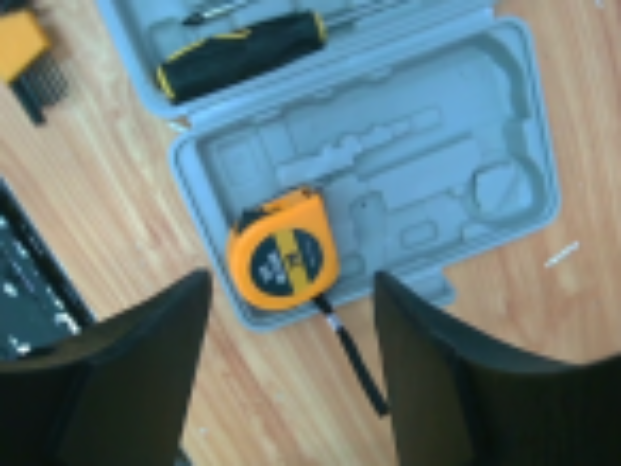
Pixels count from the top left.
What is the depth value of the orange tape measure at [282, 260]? Around 21.0 centimetres.
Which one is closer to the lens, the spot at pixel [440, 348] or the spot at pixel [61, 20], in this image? It's the spot at pixel [440, 348].
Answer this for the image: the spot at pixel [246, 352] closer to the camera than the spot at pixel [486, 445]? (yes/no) No
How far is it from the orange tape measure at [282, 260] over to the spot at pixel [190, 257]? Straight line: 6.7 centimetres.
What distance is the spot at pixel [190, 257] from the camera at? I'd estimate 24.3 centimetres.
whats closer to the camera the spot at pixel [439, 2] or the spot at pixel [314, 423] the spot at pixel [439, 2]
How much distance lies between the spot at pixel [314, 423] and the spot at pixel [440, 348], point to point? Straight line: 23.5 centimetres.
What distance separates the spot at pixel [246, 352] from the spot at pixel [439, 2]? Roughly 23.3 centimetres in a straight line.
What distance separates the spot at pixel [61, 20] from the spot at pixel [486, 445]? Looks like 25.4 centimetres.
